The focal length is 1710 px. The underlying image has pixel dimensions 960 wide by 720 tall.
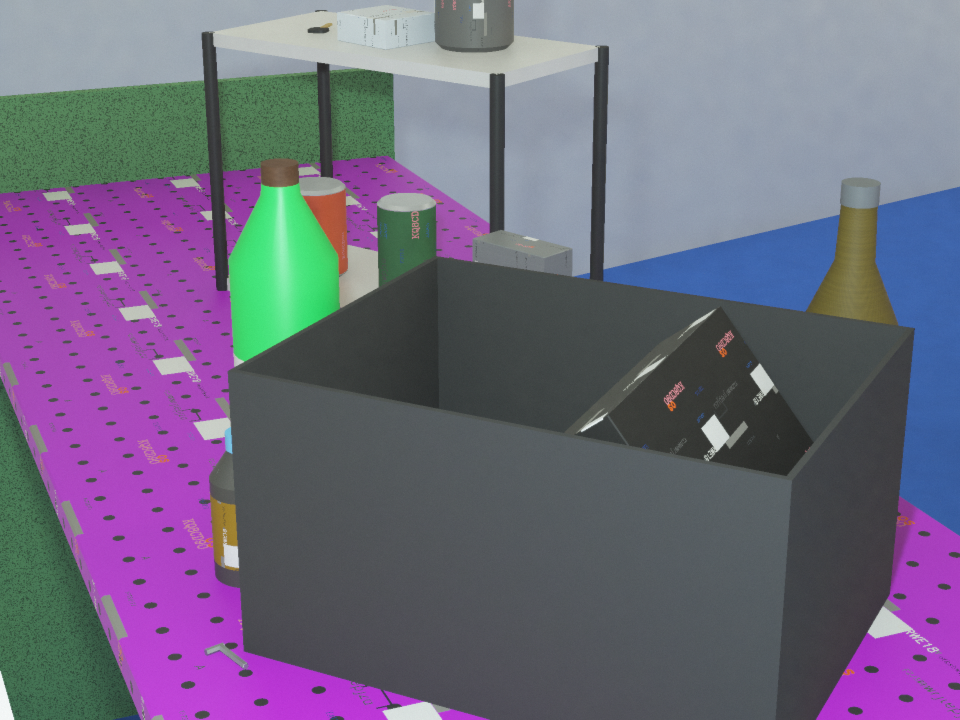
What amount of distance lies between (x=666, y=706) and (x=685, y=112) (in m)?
4.158

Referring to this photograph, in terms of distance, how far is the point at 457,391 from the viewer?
57.06 inches

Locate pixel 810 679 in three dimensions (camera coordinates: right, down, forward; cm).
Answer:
(21.9, 21.1, 112.9)

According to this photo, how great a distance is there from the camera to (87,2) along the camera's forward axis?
3.905 metres

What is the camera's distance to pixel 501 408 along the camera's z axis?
1.434 m

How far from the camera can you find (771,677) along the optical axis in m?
1.051

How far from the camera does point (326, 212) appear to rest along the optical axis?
1994 millimetres

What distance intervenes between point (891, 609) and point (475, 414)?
0.378m

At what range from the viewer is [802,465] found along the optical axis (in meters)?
1.023

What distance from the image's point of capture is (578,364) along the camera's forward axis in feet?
4.550

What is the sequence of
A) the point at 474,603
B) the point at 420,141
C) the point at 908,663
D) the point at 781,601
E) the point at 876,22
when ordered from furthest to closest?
the point at 876,22
the point at 420,141
the point at 908,663
the point at 474,603
the point at 781,601

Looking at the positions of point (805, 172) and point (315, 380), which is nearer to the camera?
point (315, 380)

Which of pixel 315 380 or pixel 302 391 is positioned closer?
pixel 302 391

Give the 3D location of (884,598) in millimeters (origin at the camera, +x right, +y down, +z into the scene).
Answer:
(311, 183, 1313)

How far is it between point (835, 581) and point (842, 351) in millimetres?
205

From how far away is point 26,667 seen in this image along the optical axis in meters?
2.716

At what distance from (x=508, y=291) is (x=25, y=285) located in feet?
2.872
